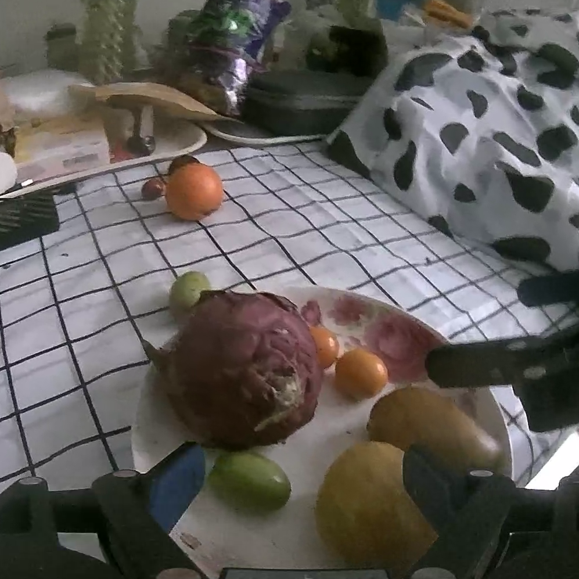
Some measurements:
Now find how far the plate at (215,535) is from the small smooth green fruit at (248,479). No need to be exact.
Estimated: 31mm.
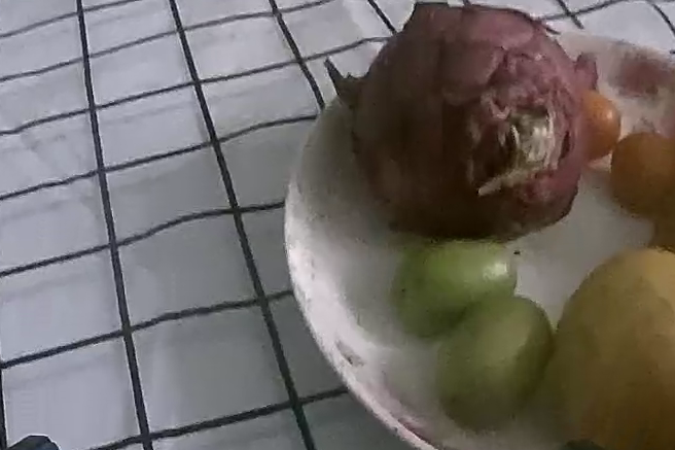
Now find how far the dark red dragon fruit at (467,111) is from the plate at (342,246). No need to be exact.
Estimated: 61mm.
